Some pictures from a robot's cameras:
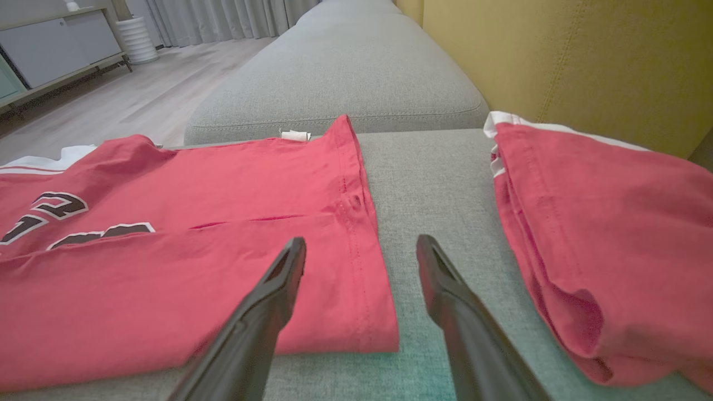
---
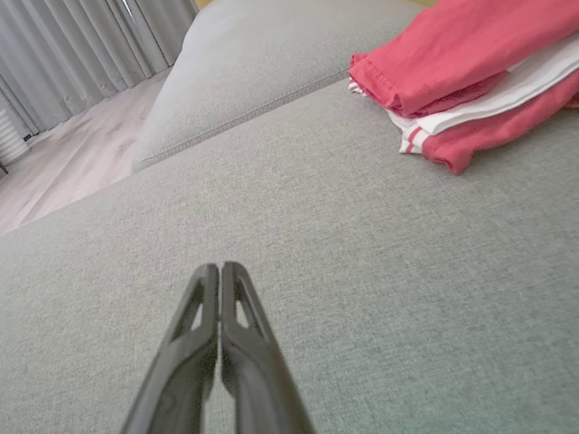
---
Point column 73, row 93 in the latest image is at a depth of 3534 mm.
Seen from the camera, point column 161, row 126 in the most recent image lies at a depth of 688 mm.
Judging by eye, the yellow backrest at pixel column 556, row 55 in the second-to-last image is 351 mm from the camera.
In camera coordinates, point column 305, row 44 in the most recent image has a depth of 687 mm.
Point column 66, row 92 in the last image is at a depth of 3519 mm.
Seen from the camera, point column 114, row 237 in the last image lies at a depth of 322 mm.
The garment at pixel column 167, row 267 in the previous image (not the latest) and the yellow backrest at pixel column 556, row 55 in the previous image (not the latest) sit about 488 mm from each other.
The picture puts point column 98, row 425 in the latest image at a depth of 186 mm.
